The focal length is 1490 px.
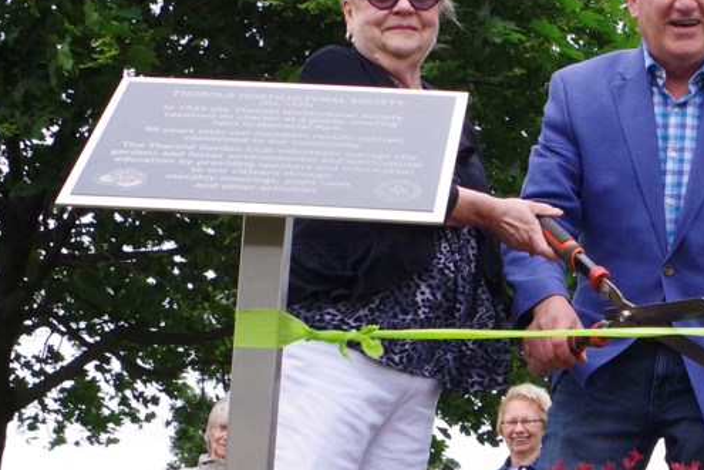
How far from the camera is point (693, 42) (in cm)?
436

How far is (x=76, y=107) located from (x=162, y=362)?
4.43 meters

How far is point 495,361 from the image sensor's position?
4.59m

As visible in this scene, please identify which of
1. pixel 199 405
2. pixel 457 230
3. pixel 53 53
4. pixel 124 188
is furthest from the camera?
pixel 199 405

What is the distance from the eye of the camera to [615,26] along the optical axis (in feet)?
48.2

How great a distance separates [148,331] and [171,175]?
12.1 m

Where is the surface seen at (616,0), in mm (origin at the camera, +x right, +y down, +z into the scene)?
(2619, -2311, 14813)

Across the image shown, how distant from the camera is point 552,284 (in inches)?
164

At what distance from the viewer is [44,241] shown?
594 inches

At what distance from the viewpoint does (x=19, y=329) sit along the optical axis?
1546 cm

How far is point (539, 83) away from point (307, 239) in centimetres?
1018

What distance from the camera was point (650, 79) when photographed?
4.49m

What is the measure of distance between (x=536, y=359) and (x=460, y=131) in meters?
0.70

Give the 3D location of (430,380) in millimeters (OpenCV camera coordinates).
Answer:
(236, 440, 4473)

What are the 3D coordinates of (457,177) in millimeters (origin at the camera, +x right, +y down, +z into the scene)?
(318, -173, 4495)

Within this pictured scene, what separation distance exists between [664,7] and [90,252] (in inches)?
465

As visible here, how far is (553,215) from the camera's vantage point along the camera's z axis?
4.10 m

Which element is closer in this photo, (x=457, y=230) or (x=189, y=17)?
(x=457, y=230)

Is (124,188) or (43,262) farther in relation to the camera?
(43,262)

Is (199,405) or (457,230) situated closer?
(457,230)

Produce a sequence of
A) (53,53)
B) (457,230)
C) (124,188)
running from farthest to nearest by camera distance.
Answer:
(53,53) > (457,230) > (124,188)

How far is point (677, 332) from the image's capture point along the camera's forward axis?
3.88 meters

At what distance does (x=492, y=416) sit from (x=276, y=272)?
12238 millimetres
